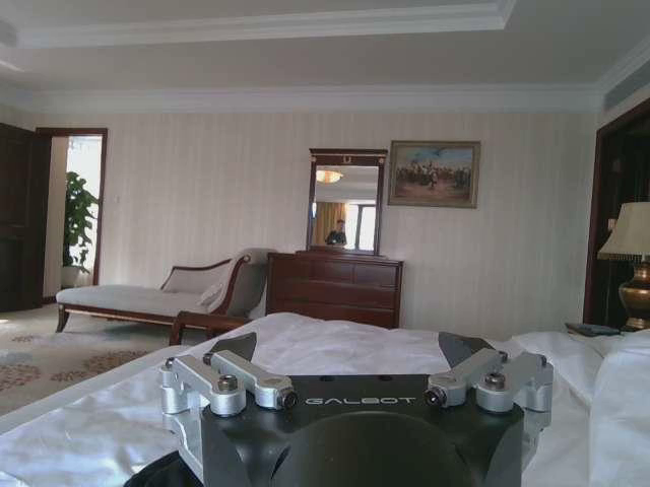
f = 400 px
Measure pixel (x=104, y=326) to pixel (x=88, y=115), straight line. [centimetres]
227.0 centimetres
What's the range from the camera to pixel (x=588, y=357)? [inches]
47.9 inches
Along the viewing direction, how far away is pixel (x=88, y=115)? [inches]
168.4 inches
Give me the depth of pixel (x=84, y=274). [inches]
206.5 inches
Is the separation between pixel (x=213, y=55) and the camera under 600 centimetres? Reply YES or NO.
YES
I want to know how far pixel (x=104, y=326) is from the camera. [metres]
3.814 metres
